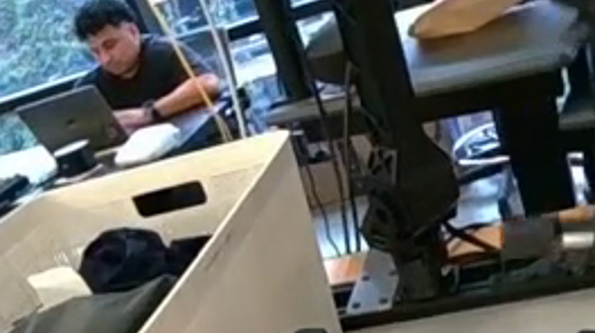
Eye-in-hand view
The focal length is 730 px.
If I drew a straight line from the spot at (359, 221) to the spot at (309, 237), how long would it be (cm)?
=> 8.3 centimeters.
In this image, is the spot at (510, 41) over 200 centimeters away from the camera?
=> No.
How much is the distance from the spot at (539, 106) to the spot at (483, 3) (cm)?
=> 24.0 centimeters.
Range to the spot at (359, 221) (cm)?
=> 74.5 centimeters.
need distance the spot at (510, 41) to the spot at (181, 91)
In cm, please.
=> 167.6 centimeters.
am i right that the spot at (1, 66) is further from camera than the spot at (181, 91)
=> Yes.
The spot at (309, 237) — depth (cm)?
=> 68.1 centimeters.
